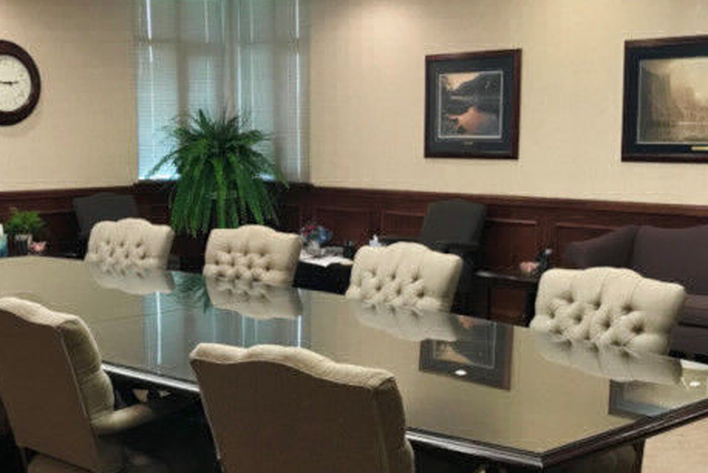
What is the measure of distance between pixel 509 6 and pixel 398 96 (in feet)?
3.77

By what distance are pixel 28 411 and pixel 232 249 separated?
2302 mm

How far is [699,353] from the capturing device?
590 cm

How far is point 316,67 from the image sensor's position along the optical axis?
884cm

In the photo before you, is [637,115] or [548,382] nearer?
[548,382]

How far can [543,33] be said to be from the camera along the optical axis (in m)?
7.32

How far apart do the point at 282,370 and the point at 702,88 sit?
490cm

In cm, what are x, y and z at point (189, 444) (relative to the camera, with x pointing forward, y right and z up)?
(336, -52, -66)

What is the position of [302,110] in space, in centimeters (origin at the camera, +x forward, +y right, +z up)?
(907, -44, 105)

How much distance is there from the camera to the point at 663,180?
6.79m

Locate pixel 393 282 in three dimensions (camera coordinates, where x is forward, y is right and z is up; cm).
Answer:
(453, 16, -19)

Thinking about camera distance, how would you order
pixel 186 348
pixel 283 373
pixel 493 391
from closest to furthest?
pixel 283 373 < pixel 493 391 < pixel 186 348

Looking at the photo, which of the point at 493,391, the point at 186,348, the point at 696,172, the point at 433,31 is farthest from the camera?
the point at 433,31

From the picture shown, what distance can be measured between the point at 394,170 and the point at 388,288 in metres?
3.86

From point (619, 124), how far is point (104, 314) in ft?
13.2

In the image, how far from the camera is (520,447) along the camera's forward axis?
2412 mm

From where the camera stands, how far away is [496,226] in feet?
25.2

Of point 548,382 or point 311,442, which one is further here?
point 548,382

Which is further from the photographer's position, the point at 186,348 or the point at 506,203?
the point at 506,203

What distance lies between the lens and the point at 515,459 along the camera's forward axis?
7.73ft

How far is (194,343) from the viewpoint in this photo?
11.5ft

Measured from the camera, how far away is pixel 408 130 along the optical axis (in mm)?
8190

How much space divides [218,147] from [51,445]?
568 cm
